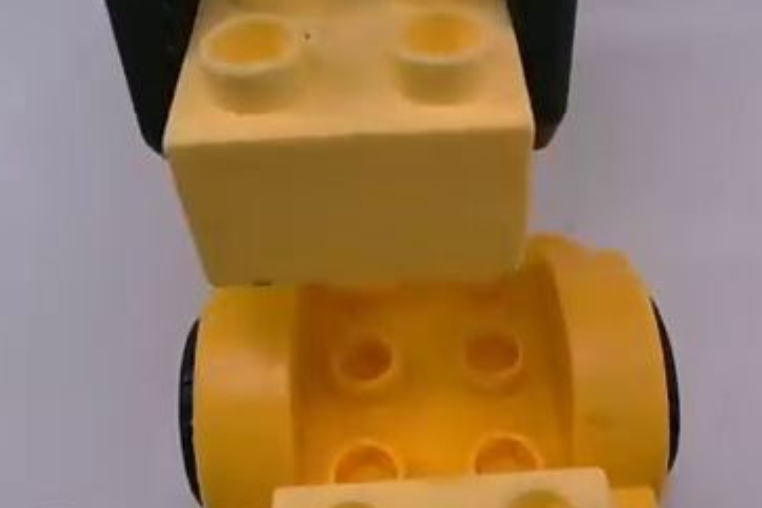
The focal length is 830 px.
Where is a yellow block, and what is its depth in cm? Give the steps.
Position in the image: (527, 368)
Endpoints: (196, 389), (661, 358)
Size in pixels = sqrt((661 - 196)^2 + (389 - 358)^2) = 466 px
True size: about 5.4 cm
Distance = focal length * true size / size in pixels = 830 * 5.4 / 466 = 9.6 cm
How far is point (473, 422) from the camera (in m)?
0.100
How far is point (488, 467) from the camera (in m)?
0.097
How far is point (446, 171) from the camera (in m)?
0.078
